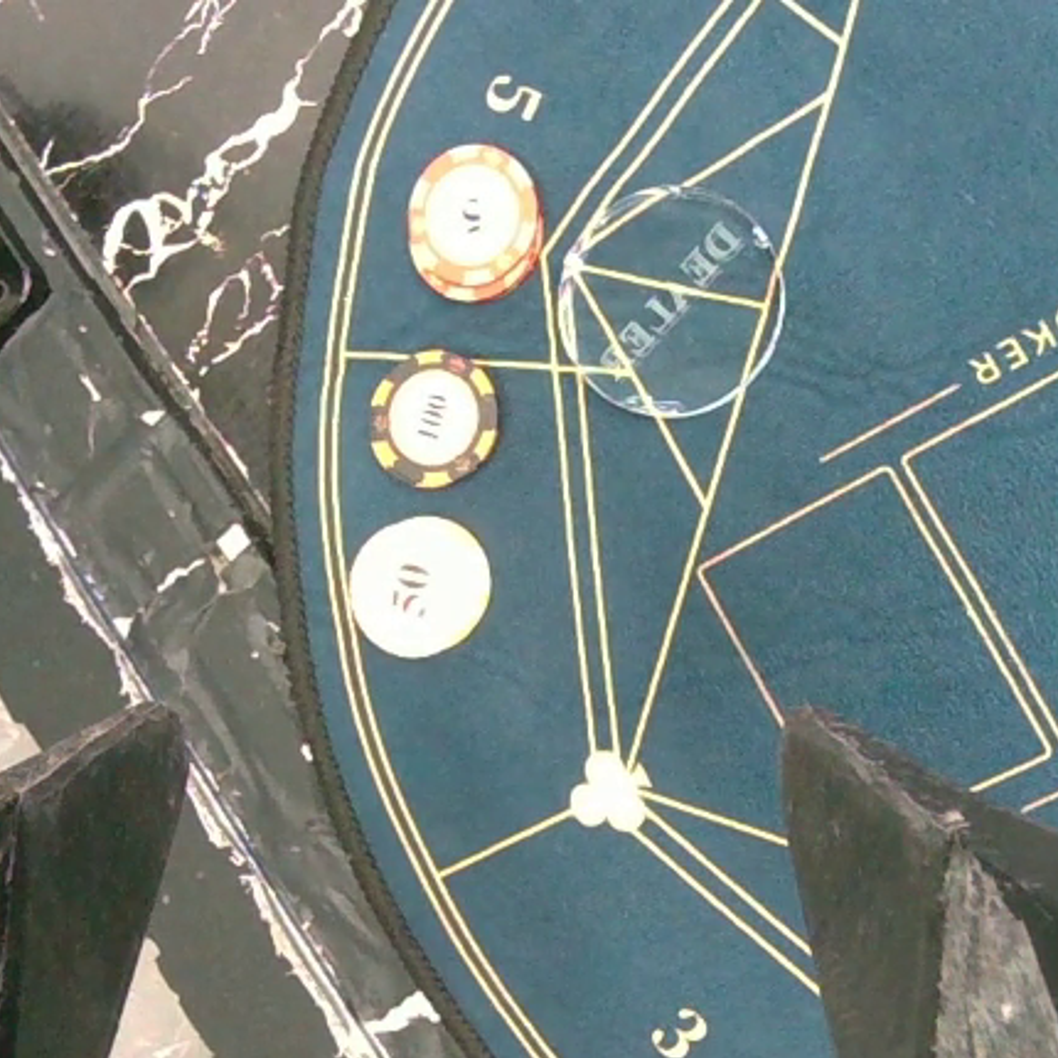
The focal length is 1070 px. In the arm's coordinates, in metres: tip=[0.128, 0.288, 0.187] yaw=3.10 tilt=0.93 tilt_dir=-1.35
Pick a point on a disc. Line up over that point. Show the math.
Disc: at (417, 576)
Where the gripper would land: (684, 665)
Gap right in the image ≈ -0.078 m
Gap up in the image ≈ 0.027 m
Image right, in the arm's axes = (cos(yaw), sin(yaw)) = (cos(3.10), sin(3.10)) = (-0.999, 0.042)
Image up, in the arm's axes = (-sin(yaw), cos(yaw)) = (-0.042, -0.999)
Move = gap right * image right + gap up * image up = -0.078 * (-0.999, 0.042) + 0.027 * (-0.042, -0.999) = (0.077, -0.030) m
Goal = tip + move = (0.128, 0.288) + (0.077, -0.030) = (0.205, 0.258) m
Distance to move = sqrt(0.077^2 + (-0.030)^2) = 0.083 m
Already lined up (within 0.02 m)? 0.083 >= 0.02, so no
